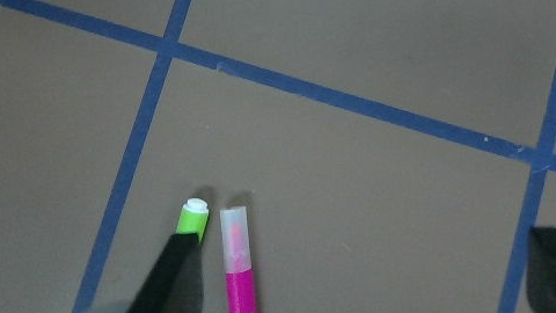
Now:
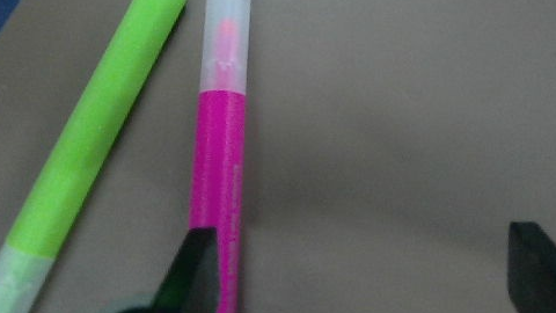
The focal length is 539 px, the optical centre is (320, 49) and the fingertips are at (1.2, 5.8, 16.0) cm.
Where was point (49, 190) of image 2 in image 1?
out of view
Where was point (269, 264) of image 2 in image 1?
out of view
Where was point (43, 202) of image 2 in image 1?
out of view
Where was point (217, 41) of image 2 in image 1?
[230, 242]
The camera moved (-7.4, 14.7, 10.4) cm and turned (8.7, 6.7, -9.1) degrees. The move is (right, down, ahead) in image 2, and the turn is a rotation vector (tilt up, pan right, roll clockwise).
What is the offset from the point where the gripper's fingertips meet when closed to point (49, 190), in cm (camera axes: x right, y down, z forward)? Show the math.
Same point in image 1: out of view, so can't triangulate
Depth ≈ 16.4 cm
Right of the camera = (x − centre x) × depth ÷ focal length = (49 − 320) × 16.4 ÷ 539 = -8.2 cm
Down from the camera = (y − centre y) × depth ÷ focal length = (190 − 49) × 16.4 ÷ 539 = 4.3 cm
Offset = (right, down, depth) − fingertips = (-8.2, 4.3, 16.4) − (1.2, 5.8, 16.0) = (-9.4, -1.5, 0.4) cm
If I closed now, would that point be between the fingertips? no
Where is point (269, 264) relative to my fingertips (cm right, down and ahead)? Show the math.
Same point in image 1: out of view, so can't triangulate
Depth ≈ 17.5 cm
Right of the camera = (x − centre x) × depth ÷ focal length = (269 − 320) × 17.5 ÷ 539 = -1.7 cm
Down from the camera = (y − centre y) × depth ÷ focal length = (264 − 49) × 17.5 ÷ 539 = 7.0 cm
Offset = (right, down, depth) − fingertips = (-1.7, 7.0, 17.5) − (1.2, 5.8, 16.0) = (-2.9, 1.2, 1.5) cm
If I closed now, would that point be between the fingertips? maybe
